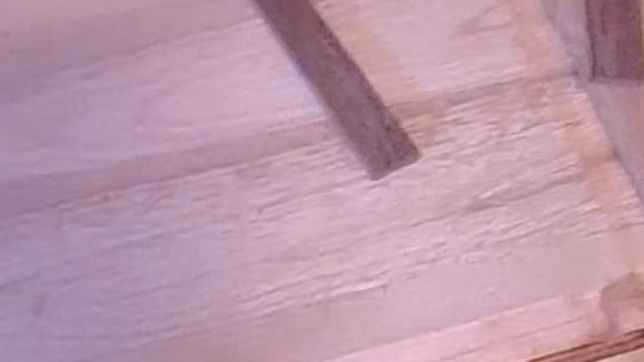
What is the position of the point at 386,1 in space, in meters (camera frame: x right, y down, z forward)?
(0.046, -0.128, 0.508)

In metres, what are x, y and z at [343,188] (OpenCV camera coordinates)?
(0.014, 0.004, 0.453)

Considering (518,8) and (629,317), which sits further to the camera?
(518,8)

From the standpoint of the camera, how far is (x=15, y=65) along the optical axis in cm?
47.9

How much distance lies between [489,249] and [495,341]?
0.174 ft

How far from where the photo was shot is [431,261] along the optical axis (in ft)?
1.435

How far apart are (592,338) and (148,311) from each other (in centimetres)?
25.8

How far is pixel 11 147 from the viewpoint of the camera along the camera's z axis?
0.459 meters

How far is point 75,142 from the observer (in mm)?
460

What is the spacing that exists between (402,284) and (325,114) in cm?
11.9

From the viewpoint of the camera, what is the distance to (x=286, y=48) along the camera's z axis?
0.486m

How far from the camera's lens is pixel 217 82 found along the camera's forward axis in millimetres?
478

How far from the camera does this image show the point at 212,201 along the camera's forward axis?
44.5 cm

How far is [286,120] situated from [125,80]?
11.1cm

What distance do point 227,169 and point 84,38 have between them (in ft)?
0.463

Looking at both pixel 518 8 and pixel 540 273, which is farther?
pixel 518 8

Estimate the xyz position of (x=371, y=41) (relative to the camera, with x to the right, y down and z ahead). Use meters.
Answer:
(0.034, -0.096, 0.491)

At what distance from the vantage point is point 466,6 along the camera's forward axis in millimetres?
511

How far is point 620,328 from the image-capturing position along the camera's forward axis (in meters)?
0.434

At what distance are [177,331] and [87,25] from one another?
220mm
